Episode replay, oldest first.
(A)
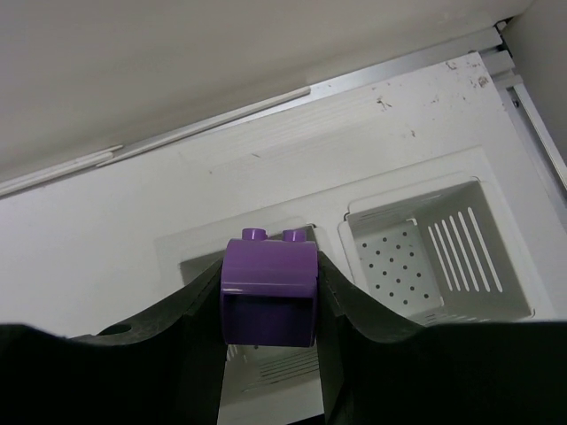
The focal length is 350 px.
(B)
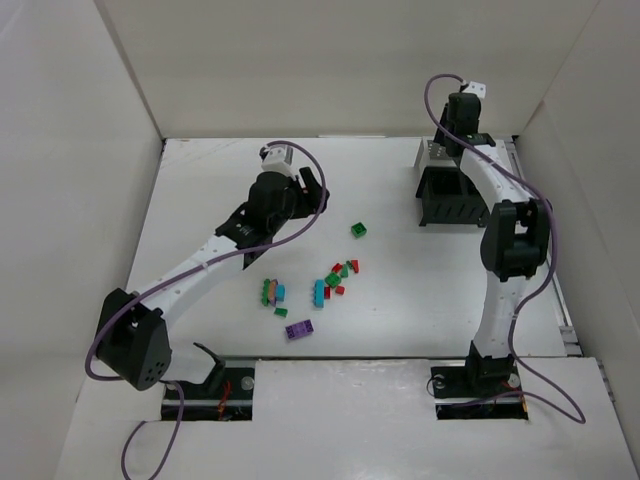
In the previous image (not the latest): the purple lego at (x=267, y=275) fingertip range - 30 mm
